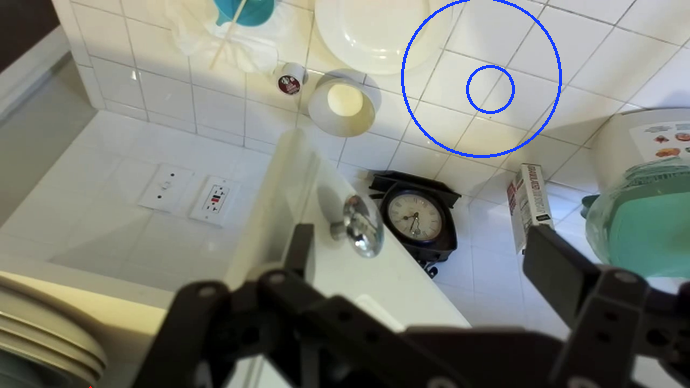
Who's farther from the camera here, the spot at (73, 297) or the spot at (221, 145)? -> the spot at (221, 145)
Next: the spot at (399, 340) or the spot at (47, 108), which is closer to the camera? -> the spot at (399, 340)
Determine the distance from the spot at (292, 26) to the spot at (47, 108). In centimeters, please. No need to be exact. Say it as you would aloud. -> sixty-two centimetres
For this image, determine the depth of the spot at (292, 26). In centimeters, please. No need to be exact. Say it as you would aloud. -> sixty-seven centimetres
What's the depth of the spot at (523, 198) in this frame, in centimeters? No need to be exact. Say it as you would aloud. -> seventy-nine centimetres
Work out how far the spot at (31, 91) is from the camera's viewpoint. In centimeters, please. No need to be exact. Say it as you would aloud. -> ninety centimetres
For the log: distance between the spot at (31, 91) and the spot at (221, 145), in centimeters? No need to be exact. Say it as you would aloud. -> forty-four centimetres
